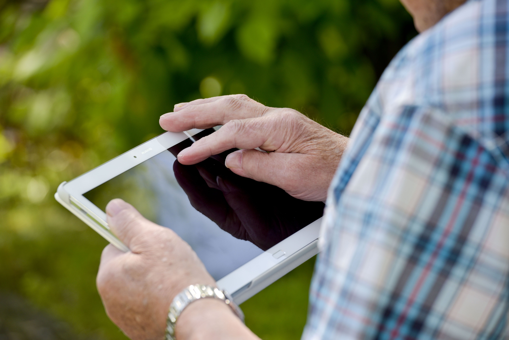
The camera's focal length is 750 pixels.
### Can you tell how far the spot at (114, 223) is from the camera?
The depth is 61.9 cm.

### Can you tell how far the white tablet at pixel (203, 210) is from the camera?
The depth is 65.5 cm.

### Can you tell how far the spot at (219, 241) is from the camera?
The depth is 63.3 cm.

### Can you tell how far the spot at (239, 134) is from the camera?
The depth is 68.8 cm.

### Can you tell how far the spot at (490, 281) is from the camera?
The depth is 45.6 cm.

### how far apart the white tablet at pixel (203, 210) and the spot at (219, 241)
That's roughly 3.6 cm.

